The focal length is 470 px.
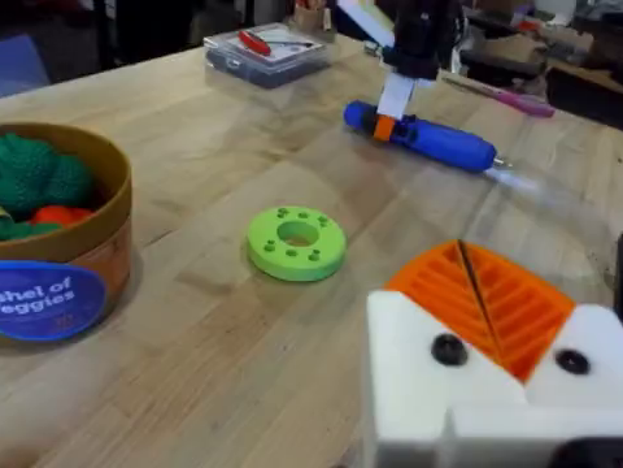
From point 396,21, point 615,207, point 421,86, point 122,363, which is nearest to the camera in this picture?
point 122,363

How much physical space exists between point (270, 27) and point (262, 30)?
22 millimetres

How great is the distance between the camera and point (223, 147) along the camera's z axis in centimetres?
56.4

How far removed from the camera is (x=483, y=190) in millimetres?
575

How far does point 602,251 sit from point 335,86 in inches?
18.57

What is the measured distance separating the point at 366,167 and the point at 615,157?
44.0 centimetres

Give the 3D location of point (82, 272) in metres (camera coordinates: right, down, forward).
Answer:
(-0.137, 0.023, 0.294)

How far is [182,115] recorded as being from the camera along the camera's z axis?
0.615 meters

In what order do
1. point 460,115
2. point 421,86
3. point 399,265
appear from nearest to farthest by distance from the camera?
1. point 399,265
2. point 460,115
3. point 421,86

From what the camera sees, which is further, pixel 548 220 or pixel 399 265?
pixel 548 220

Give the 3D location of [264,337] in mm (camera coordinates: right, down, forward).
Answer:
(-35, 76, 351)

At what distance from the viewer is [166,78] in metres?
0.697

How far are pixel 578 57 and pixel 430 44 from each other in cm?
153.0

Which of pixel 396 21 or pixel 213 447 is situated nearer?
pixel 213 447

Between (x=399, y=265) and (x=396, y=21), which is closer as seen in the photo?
(x=399, y=265)

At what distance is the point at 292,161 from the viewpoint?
0.562 meters

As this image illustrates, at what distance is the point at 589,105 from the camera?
158.3cm

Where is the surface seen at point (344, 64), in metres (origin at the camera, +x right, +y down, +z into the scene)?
(0.062, -0.312, 0.872)

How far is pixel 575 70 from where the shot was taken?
1.713 m

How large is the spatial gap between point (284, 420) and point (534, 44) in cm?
163.3

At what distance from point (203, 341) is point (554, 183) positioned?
509 mm

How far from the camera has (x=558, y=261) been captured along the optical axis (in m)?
0.477

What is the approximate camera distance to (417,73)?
1.800 ft
